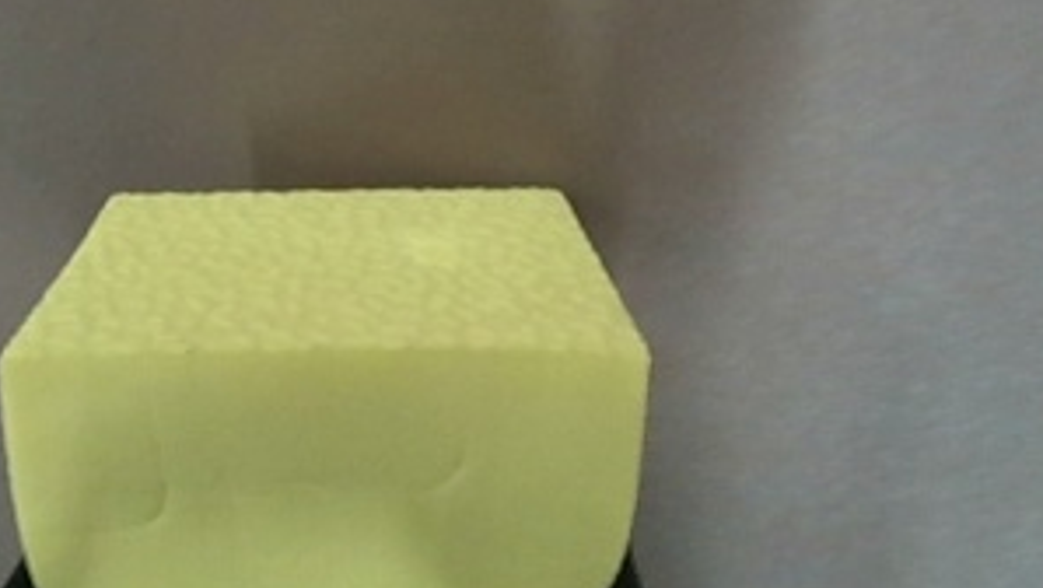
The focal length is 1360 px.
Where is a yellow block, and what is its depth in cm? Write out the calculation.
Location: (327, 428)
Edge pixels: (31, 564), (619, 557)
Size in the image = sqrt((619 - 31)^2 + (564 - 557)^2) = 588 px
Actual size ≈ 5.6 cm
Distance = focal length * actual size / size in the image = 1360 * 5.6 / 588 = 13.0 cm
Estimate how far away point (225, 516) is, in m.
0.126
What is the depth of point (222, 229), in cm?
16.2
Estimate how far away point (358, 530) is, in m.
0.125
